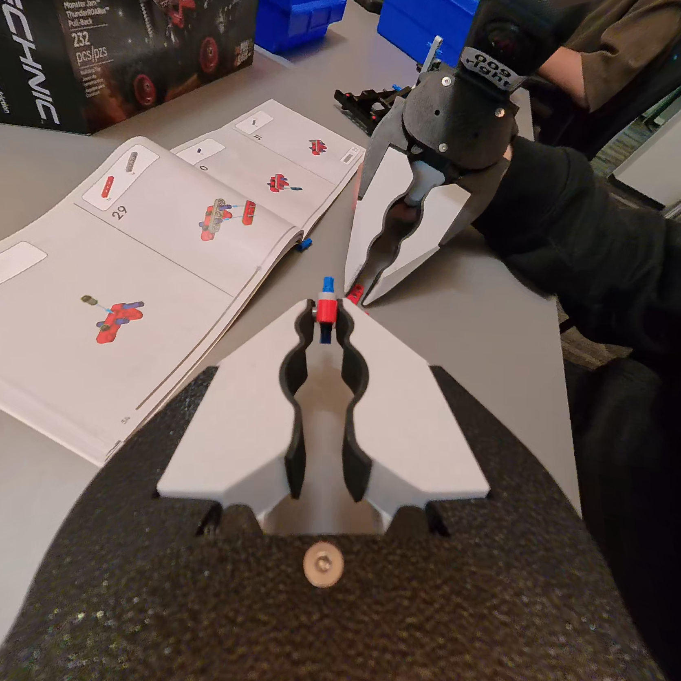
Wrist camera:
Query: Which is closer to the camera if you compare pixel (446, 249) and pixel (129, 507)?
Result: Pixel (129, 507)
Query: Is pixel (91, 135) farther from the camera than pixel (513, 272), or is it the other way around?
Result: Pixel (513, 272)
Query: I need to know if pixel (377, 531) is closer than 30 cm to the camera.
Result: Yep
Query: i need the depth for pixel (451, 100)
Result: About 21.8 cm
